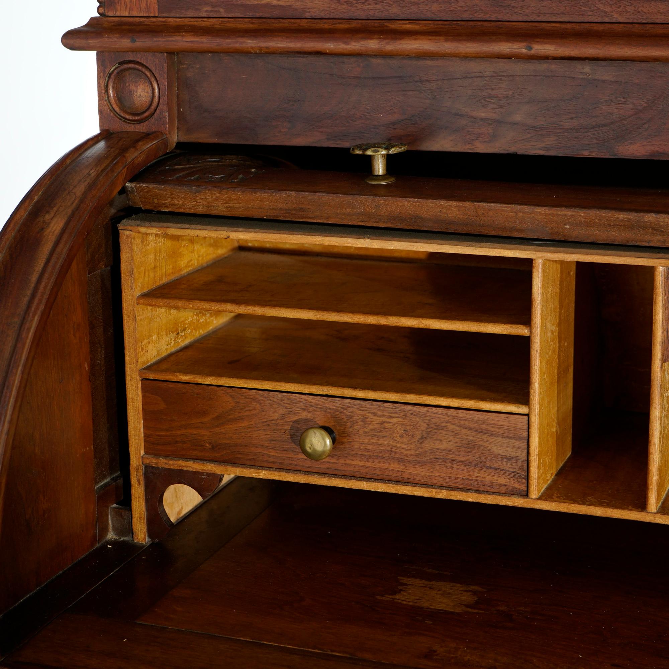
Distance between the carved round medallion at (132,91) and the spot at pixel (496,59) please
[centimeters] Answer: 27.3 cm
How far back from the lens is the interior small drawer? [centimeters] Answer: 111.8 cm
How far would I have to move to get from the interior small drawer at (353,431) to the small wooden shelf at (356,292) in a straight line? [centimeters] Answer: 11.0 cm
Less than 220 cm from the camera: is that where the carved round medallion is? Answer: Yes
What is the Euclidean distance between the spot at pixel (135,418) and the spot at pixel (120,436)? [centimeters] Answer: 5.5 cm
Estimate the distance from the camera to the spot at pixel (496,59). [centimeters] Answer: 107.8 cm
